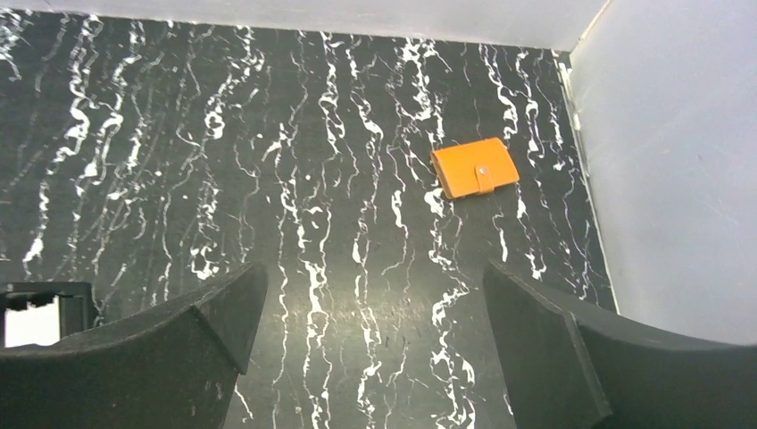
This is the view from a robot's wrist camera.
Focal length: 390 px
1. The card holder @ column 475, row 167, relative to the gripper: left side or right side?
right
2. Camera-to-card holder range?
530 millimetres
